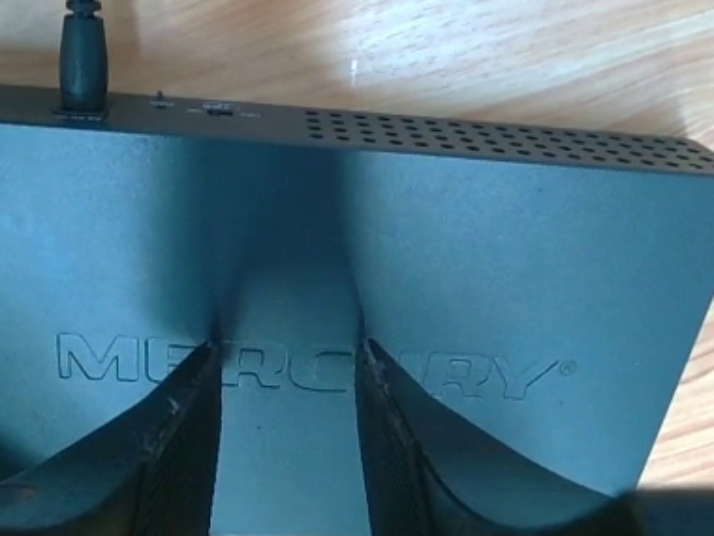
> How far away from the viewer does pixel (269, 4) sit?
Pixel (269, 4) lies at roughly 0.141 meters from the camera.
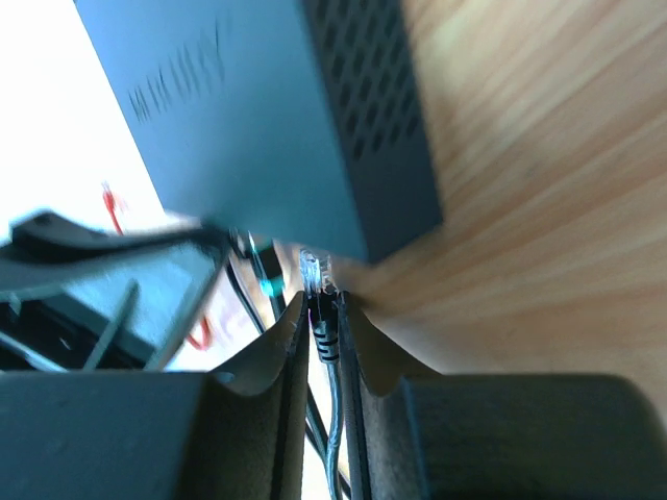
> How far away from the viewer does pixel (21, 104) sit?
Pixel (21, 104) lies at roughly 0.477 meters from the camera.
